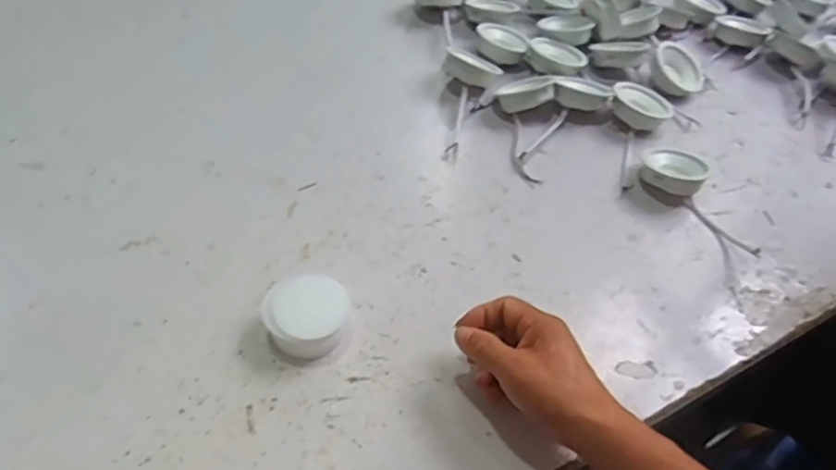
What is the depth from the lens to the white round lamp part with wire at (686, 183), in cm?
60.6
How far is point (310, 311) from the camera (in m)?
0.469
